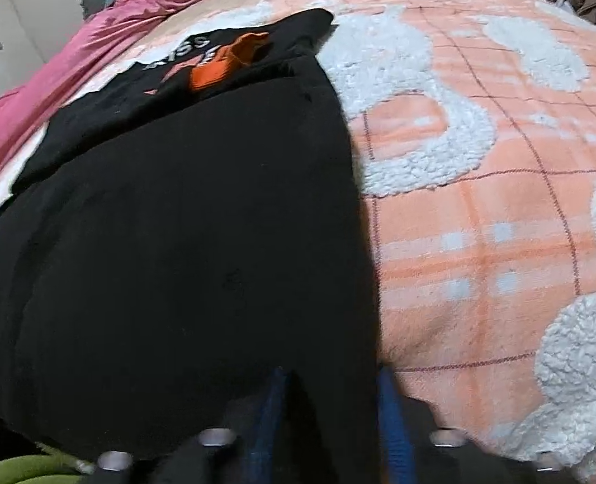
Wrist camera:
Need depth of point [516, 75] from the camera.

It's 18.6 centimetres away.

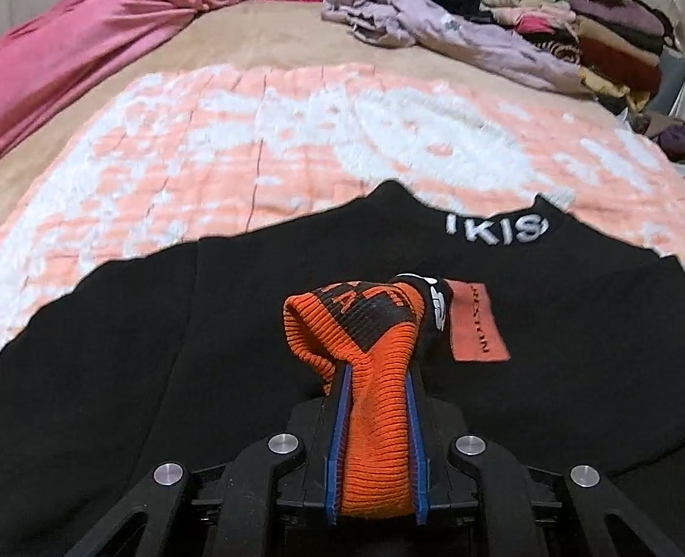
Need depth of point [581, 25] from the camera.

It's 109.8 centimetres away.

